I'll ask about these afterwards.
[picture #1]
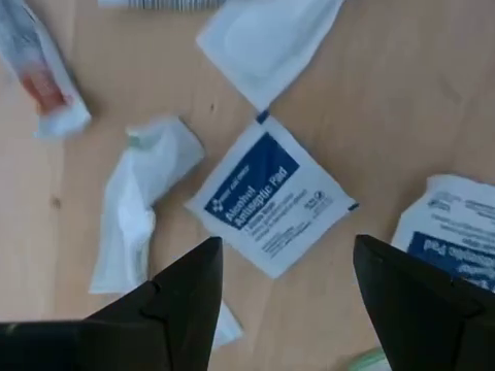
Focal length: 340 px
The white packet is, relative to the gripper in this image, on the right.
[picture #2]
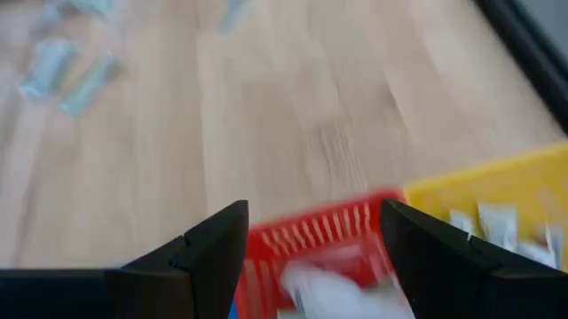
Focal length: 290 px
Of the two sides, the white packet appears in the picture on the right.
